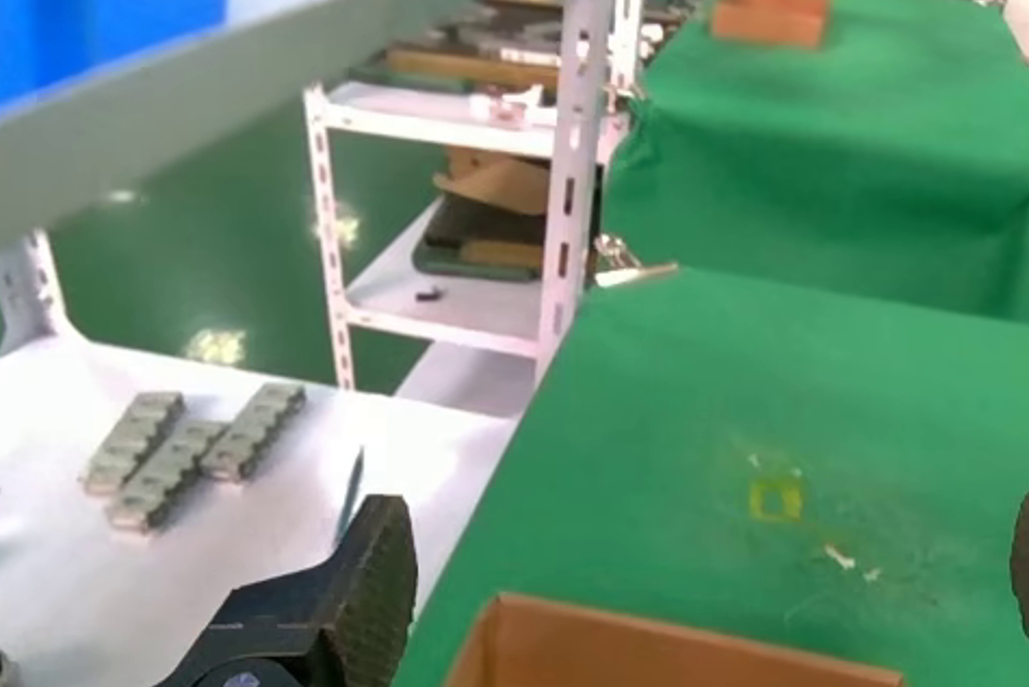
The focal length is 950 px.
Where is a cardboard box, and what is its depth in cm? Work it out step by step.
Position in the image: (767, 14)
Edges: (716, 6), (825, 22)
Size in the image = √((825 − 716)² + (22 − 6)²) = 110 px
Real size ≈ 17.8 cm
Distance from the camera = focal length × real size / size in the image = 950 × 17.8 / 110 = 153.7 cm
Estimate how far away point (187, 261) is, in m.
2.26
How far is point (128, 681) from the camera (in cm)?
54.3
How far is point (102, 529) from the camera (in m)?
0.64
